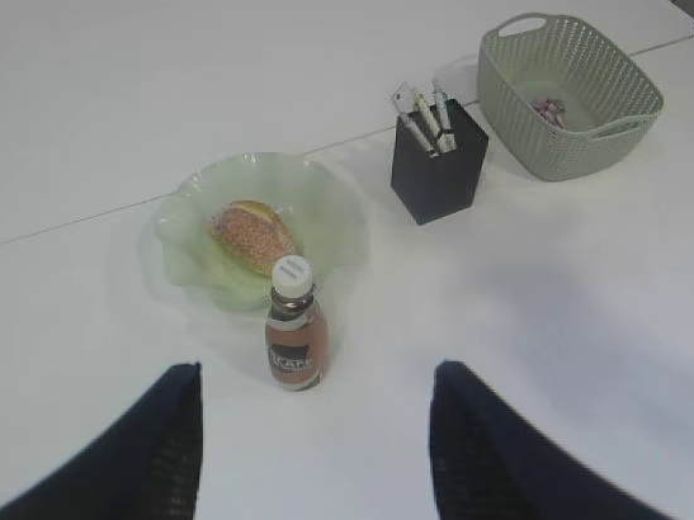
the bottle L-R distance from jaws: Left 1.1 centimetres.
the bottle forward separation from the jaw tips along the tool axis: 35.5 centimetres.
